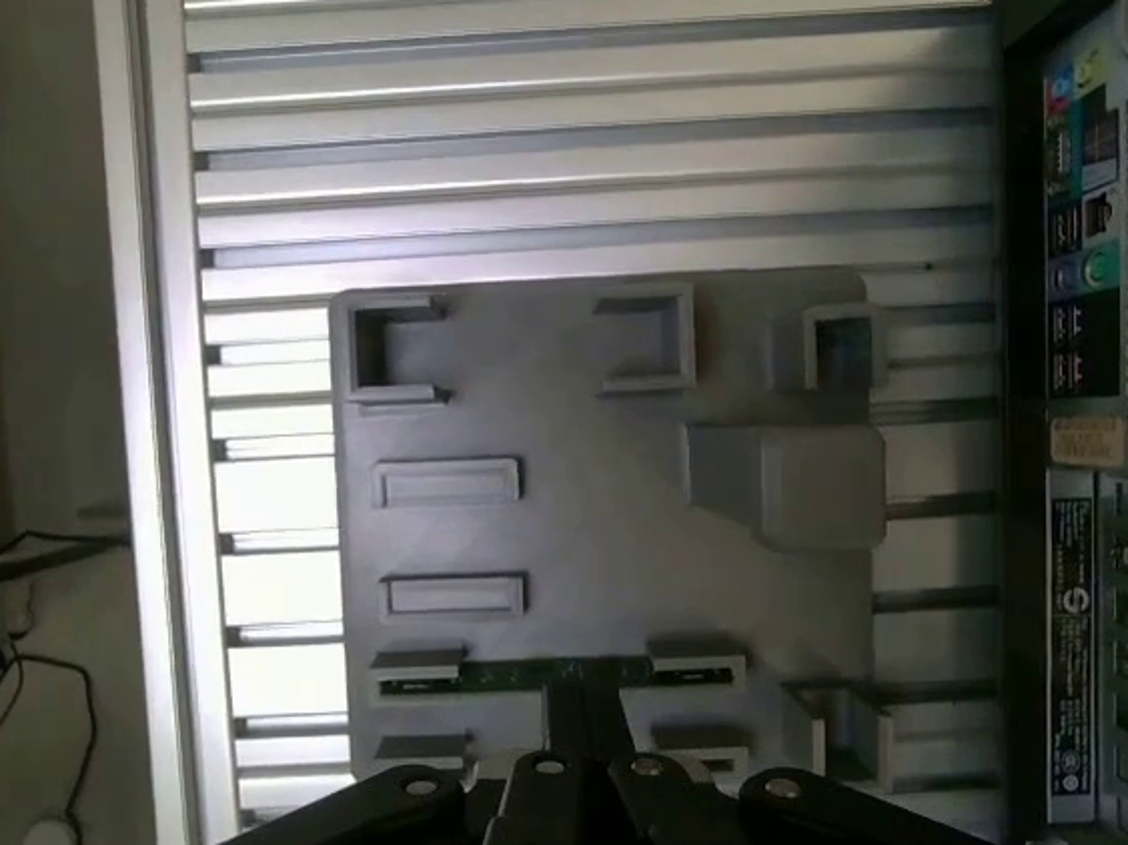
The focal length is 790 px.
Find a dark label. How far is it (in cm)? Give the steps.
Location: (1072, 515)
Edges: (1071, 499), (1071, 793)
Apparent span = 793 - 499 = 294 px
Physical span ~ 11.8 cm
Depth = focal length * physical span / apparent span = 790 * 11.8 / 294 = 31.7 cm
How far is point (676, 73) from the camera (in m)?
0.319
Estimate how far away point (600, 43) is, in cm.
32.0
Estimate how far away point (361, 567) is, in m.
0.324
